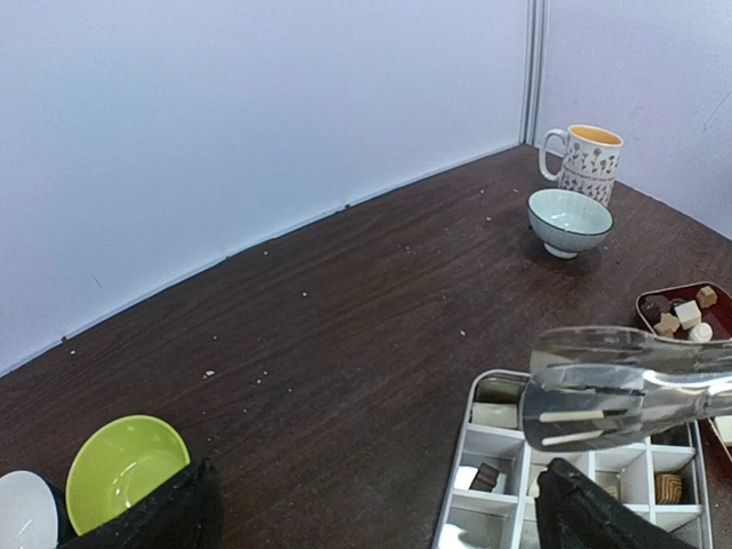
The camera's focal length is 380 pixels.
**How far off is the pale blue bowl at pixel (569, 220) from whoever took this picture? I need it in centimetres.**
46.8

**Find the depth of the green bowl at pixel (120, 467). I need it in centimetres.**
24.5

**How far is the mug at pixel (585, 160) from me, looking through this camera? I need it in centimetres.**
47.8

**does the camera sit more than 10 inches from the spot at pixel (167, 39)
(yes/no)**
Yes.

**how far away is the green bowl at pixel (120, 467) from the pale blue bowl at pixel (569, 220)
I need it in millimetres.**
572

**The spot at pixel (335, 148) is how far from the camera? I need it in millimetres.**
547

